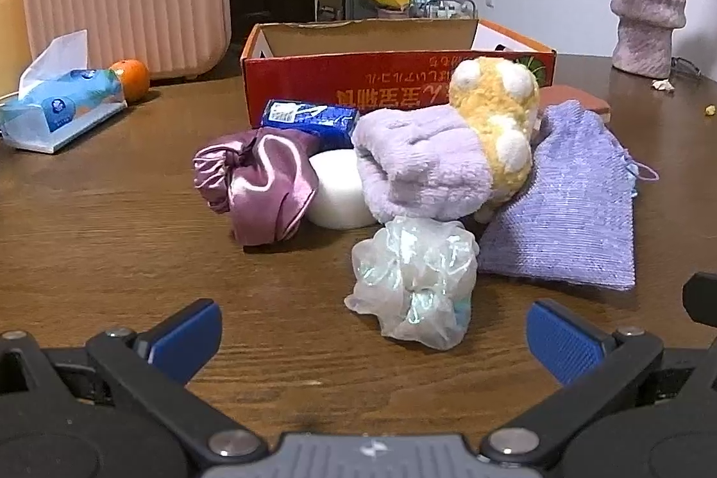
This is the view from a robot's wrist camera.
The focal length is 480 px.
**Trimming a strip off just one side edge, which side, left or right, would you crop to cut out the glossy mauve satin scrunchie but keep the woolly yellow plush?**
left

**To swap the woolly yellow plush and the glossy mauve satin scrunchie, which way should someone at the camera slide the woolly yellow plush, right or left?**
left

